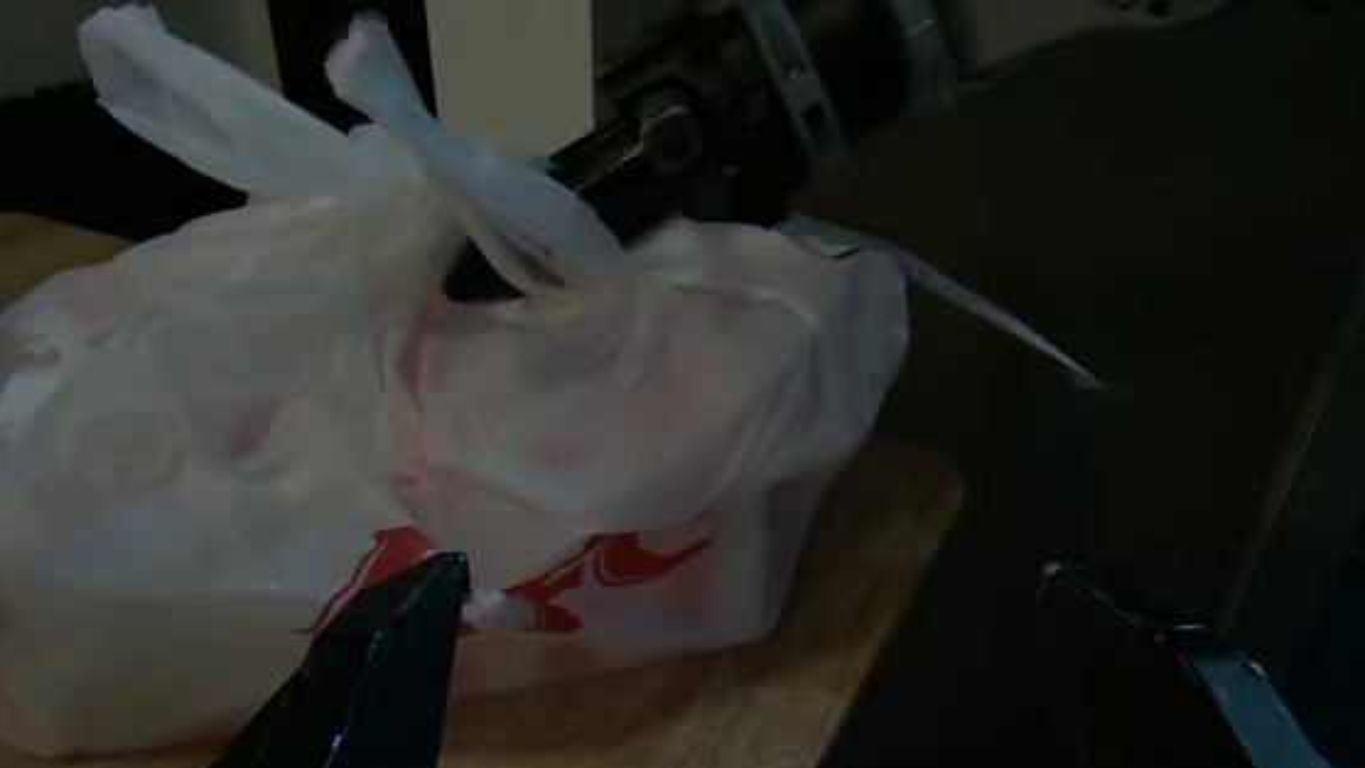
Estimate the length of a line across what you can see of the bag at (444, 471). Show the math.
True size ≈ 23.7 cm
Endpoints: (1, 314), (785, 592)
Size in pixels = √((785 - 1)² + (592 - 314)²) = 832 px
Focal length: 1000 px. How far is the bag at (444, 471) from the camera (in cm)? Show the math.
Depth = focal length × true size / size in pixels = 1000 × 23.7 / 832 = 28.5 cm
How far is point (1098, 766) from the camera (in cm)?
9.4
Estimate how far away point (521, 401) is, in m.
0.26
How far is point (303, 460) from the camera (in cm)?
26.2
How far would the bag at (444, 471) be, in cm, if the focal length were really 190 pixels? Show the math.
Depth = focal length × true size / size in pixels = 190 × 23.7 / 832 = 5.4 cm
